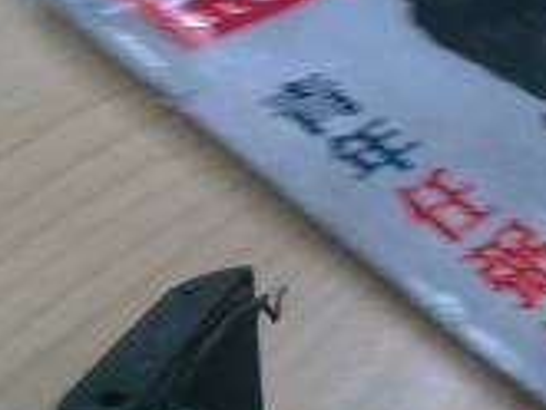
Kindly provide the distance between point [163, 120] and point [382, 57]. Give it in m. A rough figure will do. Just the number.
0.05

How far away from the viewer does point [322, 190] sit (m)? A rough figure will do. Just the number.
0.15

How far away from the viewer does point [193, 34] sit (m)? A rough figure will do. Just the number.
0.19

